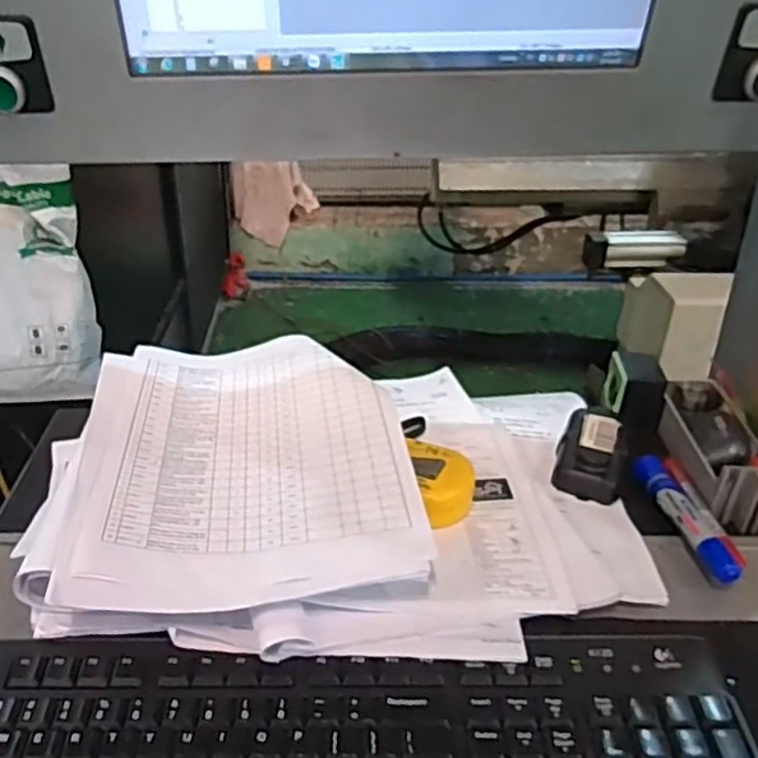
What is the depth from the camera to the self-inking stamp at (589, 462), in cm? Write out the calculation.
Edges: (601, 410), (581, 501)
True span across the view ≈ 7.2 cm
Span in the image = √((601 - 581)² + (501 - 410)²) = 93 px
Focal length ≈ 750 px
Depth = focal length × true span / span in the image = 750 × 7.2 / 93 = 58.1 cm
